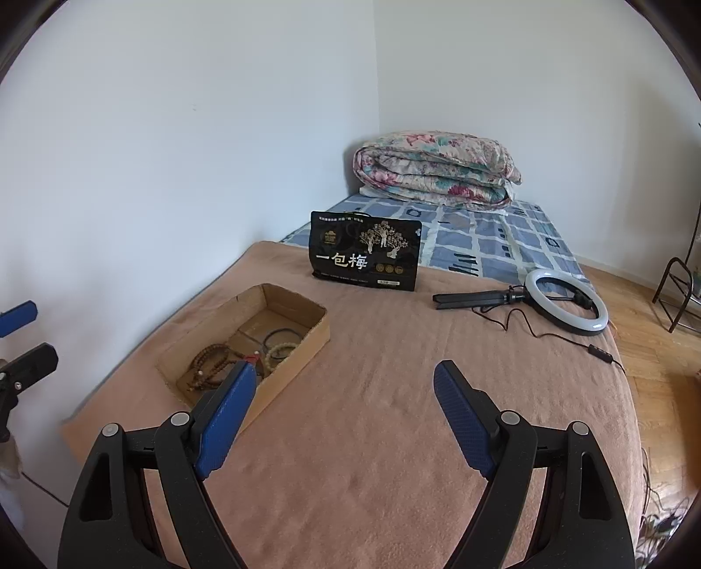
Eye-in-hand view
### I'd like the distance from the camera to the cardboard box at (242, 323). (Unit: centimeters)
48.4 cm.

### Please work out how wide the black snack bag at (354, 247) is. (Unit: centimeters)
15.0 cm.

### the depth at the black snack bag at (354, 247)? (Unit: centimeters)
56.1 cm.

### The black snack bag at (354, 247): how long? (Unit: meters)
0.234 m.

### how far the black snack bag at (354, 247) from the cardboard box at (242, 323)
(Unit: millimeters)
274 mm.

